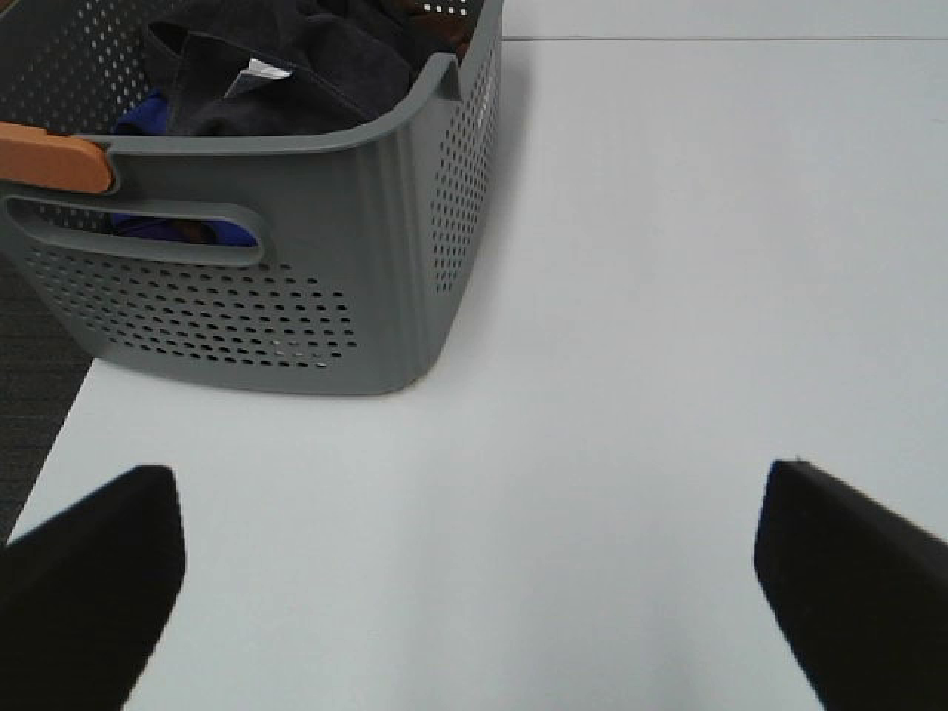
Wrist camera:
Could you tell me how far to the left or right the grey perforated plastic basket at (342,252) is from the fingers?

5.6 cm to the left

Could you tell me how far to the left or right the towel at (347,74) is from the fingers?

7.8 cm to the left

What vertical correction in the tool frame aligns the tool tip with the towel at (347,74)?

5.3 cm up

